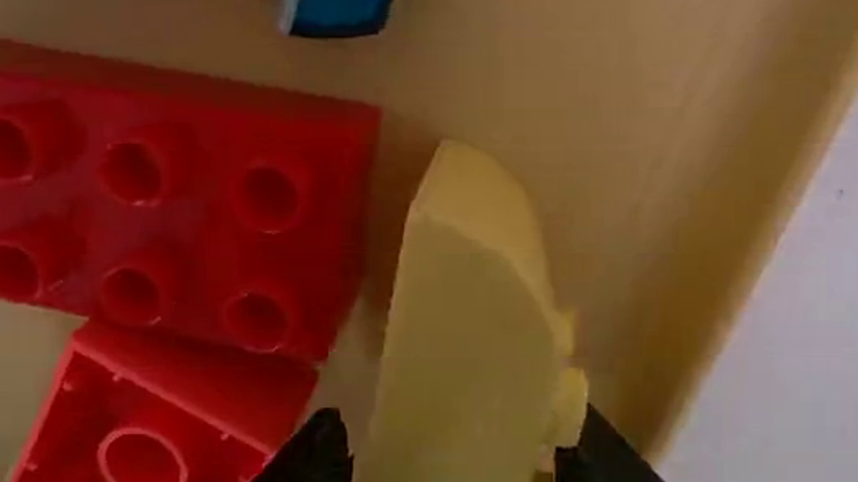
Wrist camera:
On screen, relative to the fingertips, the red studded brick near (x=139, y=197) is higher.
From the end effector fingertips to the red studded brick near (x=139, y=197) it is 2.1 in.
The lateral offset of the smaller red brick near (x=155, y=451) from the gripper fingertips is 1.7 in to the left.
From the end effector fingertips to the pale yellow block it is 1.1 in.
